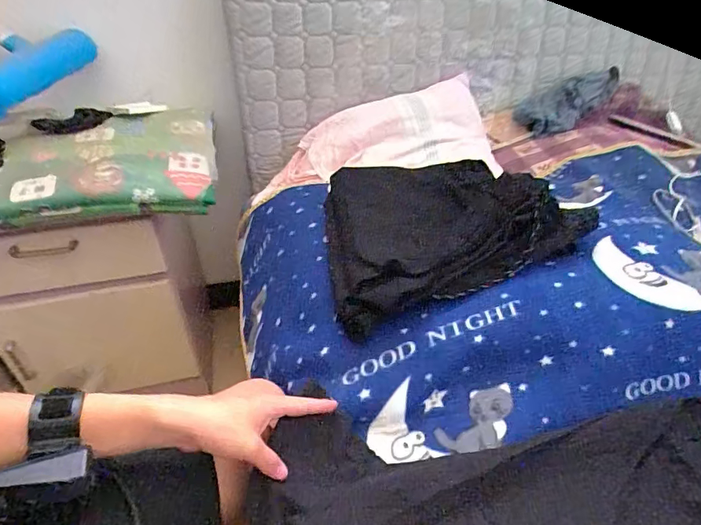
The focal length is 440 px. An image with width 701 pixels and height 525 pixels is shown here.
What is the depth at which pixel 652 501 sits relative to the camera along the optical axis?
481 mm

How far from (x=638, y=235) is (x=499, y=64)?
0.771 meters

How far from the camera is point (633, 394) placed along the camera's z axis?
1.834 ft

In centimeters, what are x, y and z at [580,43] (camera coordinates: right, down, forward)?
(67.3, -64.1, 129.0)

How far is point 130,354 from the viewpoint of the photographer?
3.585 feet

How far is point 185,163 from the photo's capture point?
886 millimetres

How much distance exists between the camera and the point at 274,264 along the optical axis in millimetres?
815

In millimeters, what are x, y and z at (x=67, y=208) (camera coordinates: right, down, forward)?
(-486, -92, 755)

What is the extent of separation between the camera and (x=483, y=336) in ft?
1.857

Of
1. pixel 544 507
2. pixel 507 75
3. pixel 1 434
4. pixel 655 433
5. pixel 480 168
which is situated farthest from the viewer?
pixel 507 75

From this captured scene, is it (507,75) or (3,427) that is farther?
(507,75)

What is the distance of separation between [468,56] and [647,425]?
3.458ft

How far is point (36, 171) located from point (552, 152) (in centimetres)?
114.7

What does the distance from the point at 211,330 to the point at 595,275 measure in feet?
4.044

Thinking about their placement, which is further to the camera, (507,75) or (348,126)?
(507,75)

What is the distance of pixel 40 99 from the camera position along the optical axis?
1.025 metres

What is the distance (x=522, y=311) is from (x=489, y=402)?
126mm

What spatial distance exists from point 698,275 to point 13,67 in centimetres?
141.5

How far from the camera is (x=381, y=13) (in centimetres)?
113.8

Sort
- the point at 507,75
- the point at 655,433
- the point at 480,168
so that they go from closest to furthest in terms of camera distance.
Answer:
the point at 655,433
the point at 480,168
the point at 507,75

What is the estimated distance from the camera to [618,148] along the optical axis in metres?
1.051

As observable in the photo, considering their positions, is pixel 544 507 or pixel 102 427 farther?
pixel 544 507

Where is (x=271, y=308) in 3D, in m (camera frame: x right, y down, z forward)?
(-0.135, 0.079, 0.754)
